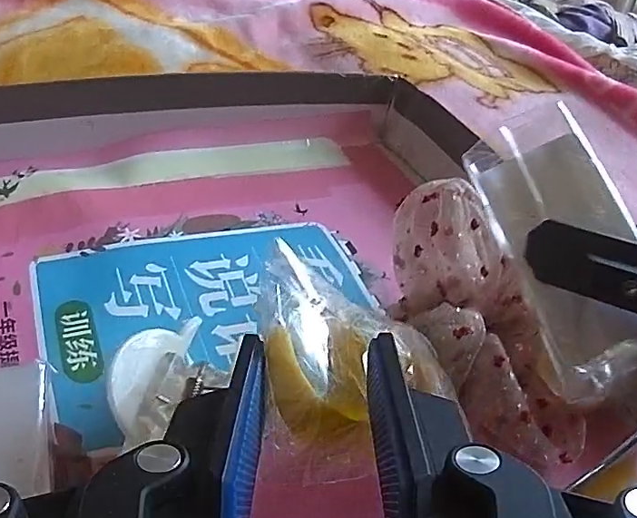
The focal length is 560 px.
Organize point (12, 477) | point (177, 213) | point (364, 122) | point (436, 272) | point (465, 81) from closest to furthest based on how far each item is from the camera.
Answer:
point (12, 477) < point (436, 272) < point (177, 213) < point (364, 122) < point (465, 81)

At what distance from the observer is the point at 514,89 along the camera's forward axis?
441mm

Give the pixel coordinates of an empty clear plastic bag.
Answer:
[565,203]

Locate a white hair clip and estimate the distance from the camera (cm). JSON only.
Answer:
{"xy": [147, 366], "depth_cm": 12.8}

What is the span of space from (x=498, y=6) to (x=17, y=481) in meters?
0.652

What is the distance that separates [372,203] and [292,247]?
0.058 m

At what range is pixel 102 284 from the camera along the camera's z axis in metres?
0.188

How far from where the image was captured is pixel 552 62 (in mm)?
478

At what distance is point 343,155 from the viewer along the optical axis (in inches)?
11.47

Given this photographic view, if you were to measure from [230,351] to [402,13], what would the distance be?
46.4cm

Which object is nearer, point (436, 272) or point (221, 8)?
point (436, 272)

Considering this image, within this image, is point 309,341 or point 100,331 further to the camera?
point 100,331

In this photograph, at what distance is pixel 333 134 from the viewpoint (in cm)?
30.0

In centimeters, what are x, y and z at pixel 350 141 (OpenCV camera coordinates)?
(1.8, -6.5, 30.3)

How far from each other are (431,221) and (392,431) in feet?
0.369

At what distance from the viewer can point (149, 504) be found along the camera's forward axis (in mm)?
70

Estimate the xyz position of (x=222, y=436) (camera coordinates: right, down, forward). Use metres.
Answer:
(-0.015, 0.029, 0.086)

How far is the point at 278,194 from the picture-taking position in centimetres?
25.3

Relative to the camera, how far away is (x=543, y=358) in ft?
0.583
